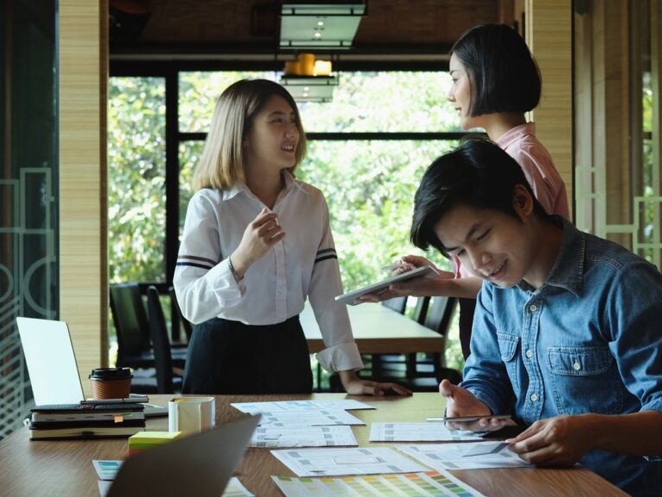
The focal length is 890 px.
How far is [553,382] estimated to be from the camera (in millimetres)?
1541

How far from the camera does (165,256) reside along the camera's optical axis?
7.56 meters

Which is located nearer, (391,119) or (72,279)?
(72,279)

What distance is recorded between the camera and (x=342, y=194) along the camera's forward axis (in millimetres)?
7749

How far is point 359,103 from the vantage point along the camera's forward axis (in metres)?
7.64

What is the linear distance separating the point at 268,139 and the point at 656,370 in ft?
4.16

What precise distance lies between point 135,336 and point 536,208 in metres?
4.47

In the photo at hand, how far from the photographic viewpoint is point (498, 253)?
1474mm

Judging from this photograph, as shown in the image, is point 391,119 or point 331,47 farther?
point 391,119

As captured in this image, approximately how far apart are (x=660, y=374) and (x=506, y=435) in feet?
1.10

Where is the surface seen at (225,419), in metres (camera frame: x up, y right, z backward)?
(-0.33, -0.20, -1.71)

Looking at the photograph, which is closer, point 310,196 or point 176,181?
point 310,196

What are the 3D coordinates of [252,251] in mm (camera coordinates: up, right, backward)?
(-6, -169, -1933)

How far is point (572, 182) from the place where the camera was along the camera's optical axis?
3369 mm

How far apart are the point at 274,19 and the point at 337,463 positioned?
6304mm

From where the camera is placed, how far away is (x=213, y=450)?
74 cm

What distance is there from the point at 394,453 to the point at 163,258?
6.38 meters

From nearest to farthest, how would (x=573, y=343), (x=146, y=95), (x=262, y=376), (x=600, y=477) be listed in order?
(x=600, y=477) < (x=573, y=343) < (x=262, y=376) < (x=146, y=95)

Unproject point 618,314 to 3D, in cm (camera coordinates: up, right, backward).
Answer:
(-10, 45, -139)

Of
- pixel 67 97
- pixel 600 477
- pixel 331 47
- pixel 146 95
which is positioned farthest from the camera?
pixel 146 95

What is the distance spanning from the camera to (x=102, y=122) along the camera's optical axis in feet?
10.8

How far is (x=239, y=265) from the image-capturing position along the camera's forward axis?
199 cm

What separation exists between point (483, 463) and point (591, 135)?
232 centimetres
